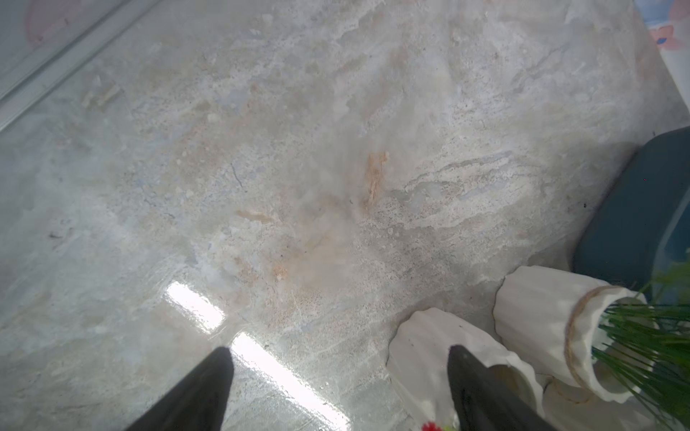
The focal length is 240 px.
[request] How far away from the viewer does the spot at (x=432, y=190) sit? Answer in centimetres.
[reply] About 23.6 cm.
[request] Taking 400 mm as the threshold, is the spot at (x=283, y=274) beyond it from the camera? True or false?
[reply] False.
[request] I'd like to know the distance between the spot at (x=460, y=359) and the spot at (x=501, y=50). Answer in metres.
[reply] About 0.297 m.
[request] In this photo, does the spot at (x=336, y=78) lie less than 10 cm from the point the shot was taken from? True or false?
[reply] False.
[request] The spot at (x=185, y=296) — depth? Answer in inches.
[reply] About 7.3 in.
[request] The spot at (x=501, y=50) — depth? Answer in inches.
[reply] About 9.9 in.
